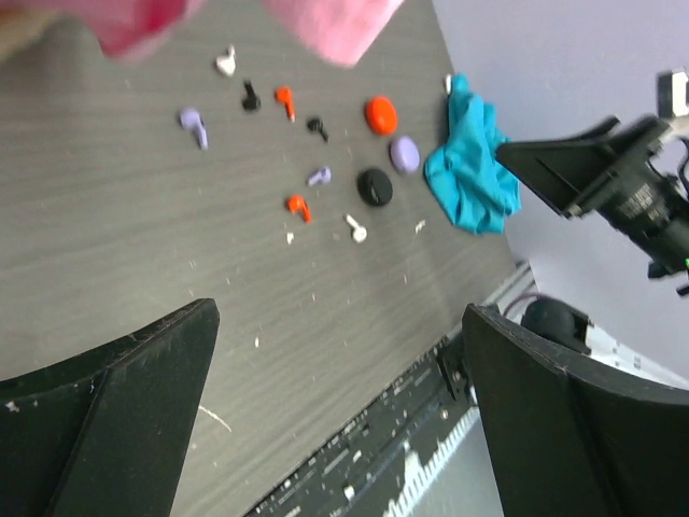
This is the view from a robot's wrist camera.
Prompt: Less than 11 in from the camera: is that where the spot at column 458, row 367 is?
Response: nope

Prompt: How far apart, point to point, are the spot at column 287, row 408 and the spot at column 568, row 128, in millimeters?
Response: 666

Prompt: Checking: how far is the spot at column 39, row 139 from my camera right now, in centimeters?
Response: 27.2

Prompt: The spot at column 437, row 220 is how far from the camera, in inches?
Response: 24.5

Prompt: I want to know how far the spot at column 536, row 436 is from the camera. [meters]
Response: 0.093

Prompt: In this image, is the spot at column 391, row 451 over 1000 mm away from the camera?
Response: nope

